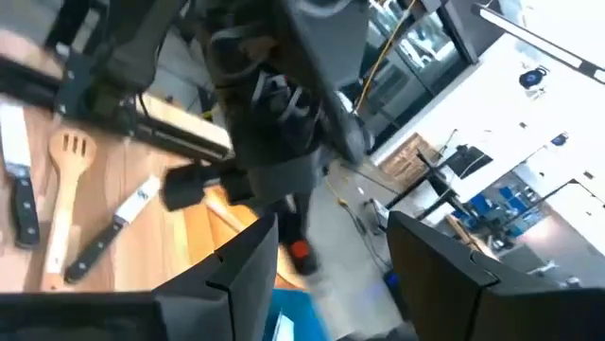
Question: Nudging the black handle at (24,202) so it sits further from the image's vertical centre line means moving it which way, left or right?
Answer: left

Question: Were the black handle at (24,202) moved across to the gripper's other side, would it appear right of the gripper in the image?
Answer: yes

